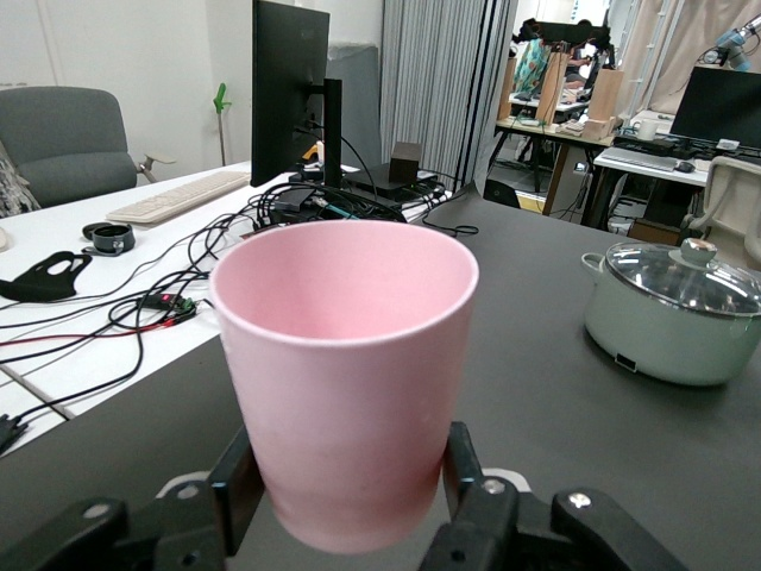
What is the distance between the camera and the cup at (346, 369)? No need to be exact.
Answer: 9 cm
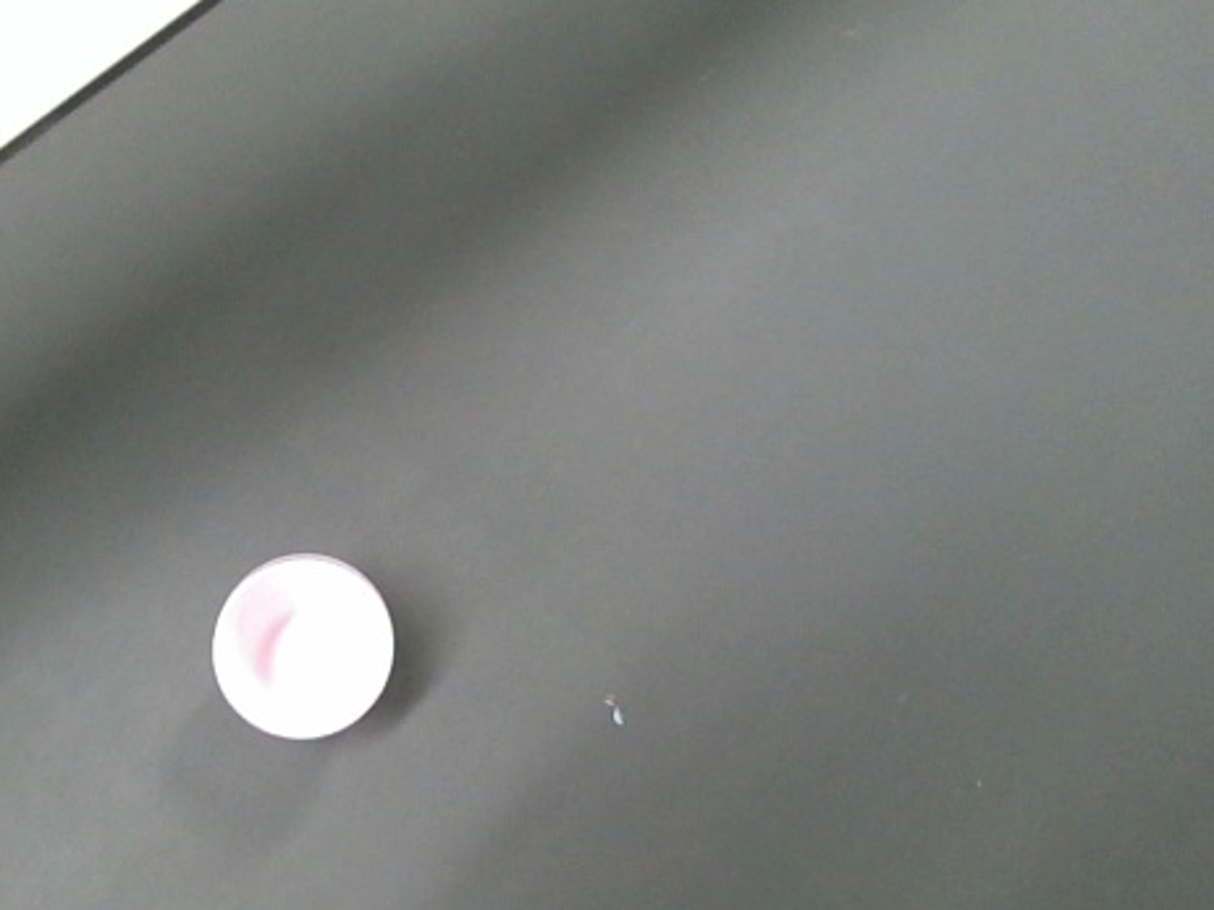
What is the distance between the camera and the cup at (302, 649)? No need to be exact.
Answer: 47 cm
